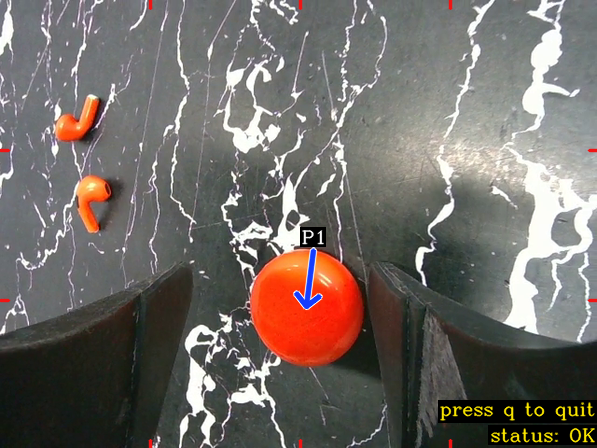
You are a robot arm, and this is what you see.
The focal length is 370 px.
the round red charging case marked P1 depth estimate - 0.146 m.
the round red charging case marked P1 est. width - 0.049 m.
